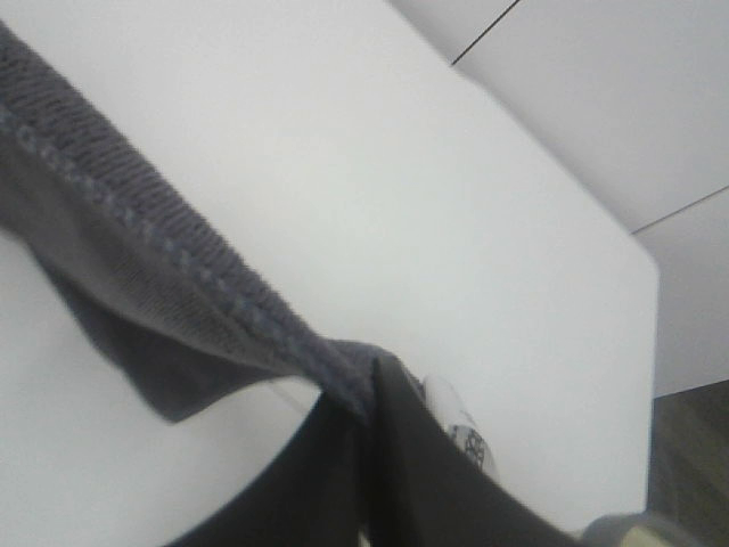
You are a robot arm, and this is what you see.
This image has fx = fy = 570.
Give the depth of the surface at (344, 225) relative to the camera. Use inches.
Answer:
22.5 inches
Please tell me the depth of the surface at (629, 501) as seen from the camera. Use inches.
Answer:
24.6 inches
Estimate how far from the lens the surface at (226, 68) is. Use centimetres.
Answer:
56.8 centimetres
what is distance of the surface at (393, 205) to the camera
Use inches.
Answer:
24.8 inches
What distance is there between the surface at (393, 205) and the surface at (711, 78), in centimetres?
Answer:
37.4 centimetres
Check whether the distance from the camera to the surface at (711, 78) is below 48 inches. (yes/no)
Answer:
yes
